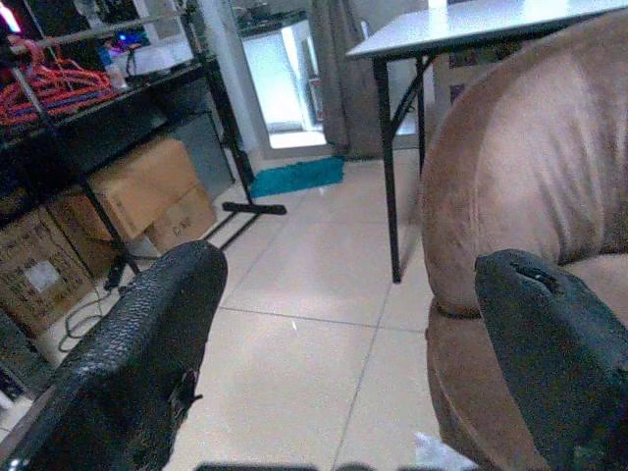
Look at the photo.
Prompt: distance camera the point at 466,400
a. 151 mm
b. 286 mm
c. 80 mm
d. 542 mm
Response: d

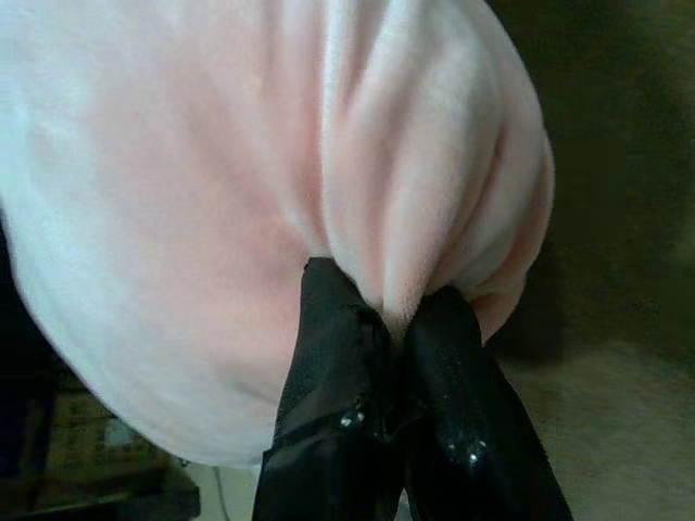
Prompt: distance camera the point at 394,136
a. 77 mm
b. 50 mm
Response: a

